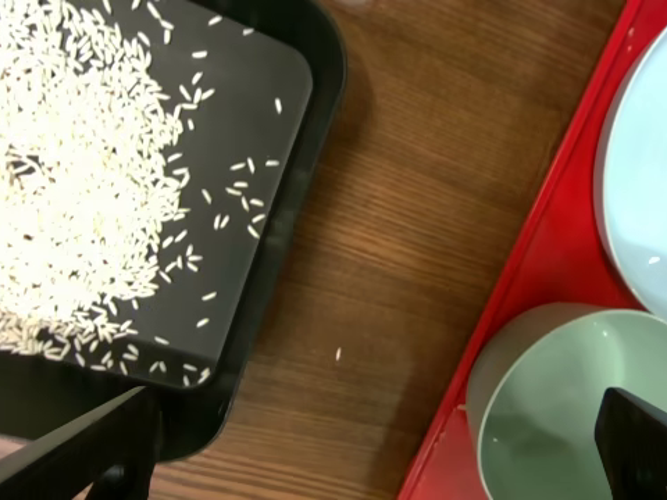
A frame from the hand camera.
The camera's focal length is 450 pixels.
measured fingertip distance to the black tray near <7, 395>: 6.8 in
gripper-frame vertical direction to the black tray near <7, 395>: down
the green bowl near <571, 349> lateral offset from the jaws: 4.1 in right
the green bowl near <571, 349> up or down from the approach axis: down
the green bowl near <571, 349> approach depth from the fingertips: 5.0 in
